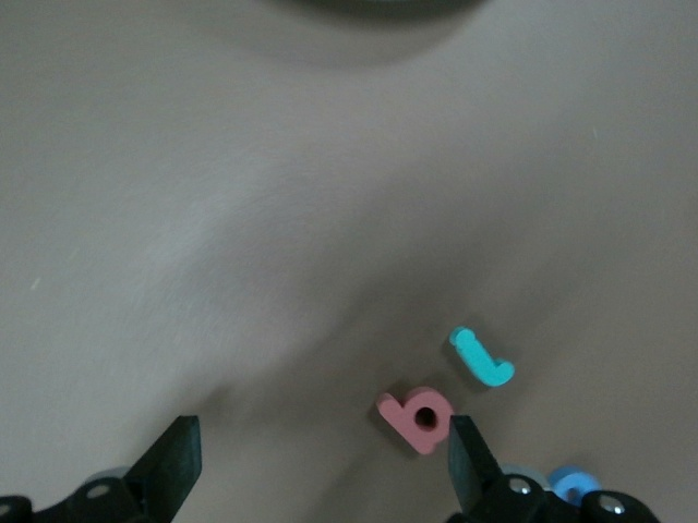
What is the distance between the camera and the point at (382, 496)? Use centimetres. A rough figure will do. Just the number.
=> 19
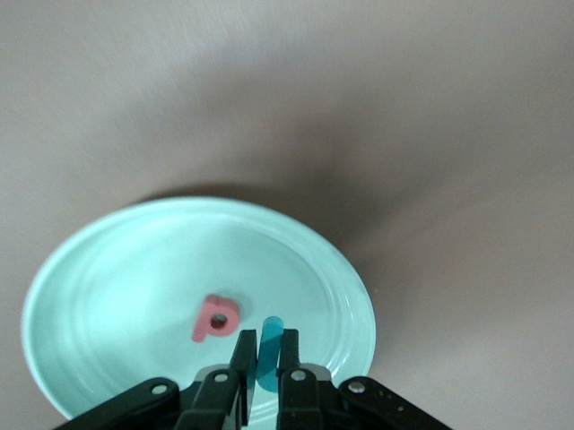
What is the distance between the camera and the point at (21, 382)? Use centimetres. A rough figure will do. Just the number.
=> 23
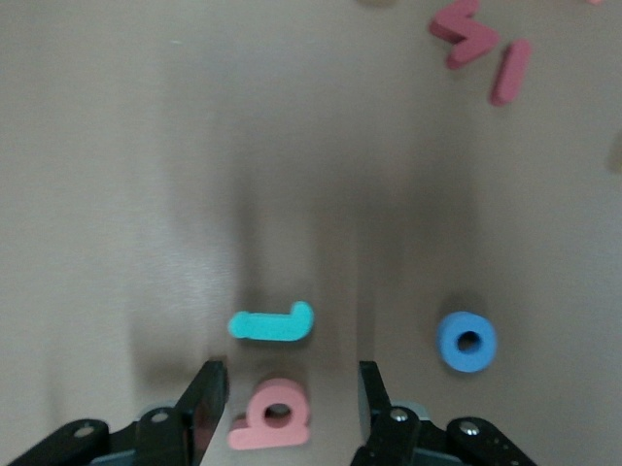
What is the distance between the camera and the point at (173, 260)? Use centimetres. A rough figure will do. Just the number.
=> 16
